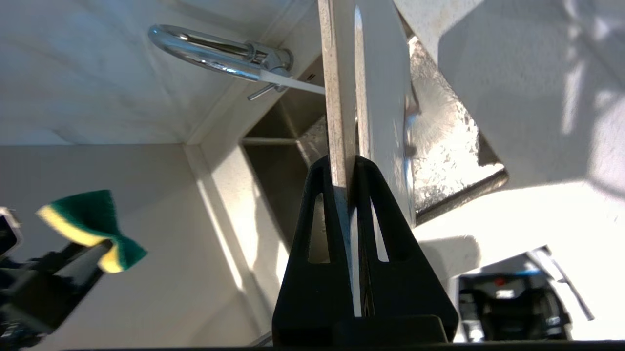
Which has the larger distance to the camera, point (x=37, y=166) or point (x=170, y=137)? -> Point (x=170, y=137).
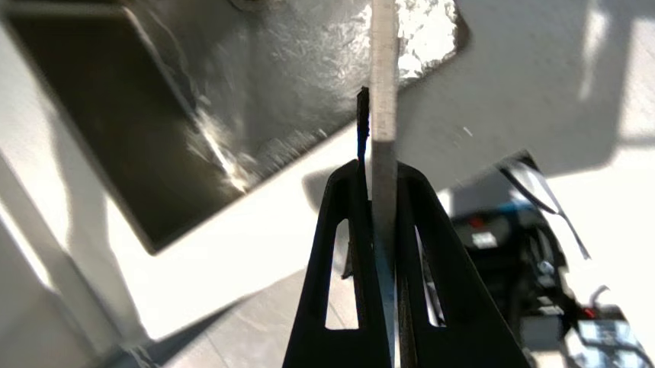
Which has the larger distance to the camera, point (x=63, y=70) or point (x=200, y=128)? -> Point (x=200, y=128).
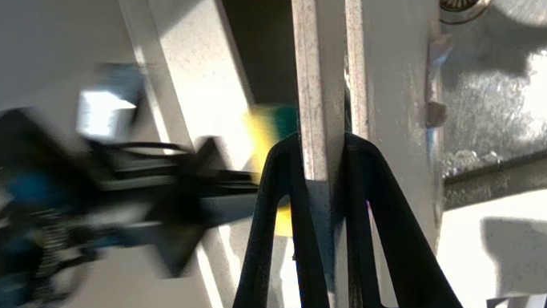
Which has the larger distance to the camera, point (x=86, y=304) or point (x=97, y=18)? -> Point (x=97, y=18).
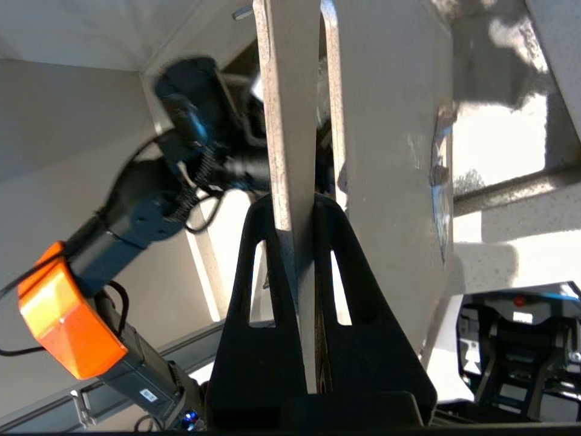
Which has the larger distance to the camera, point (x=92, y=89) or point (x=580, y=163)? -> Point (x=92, y=89).
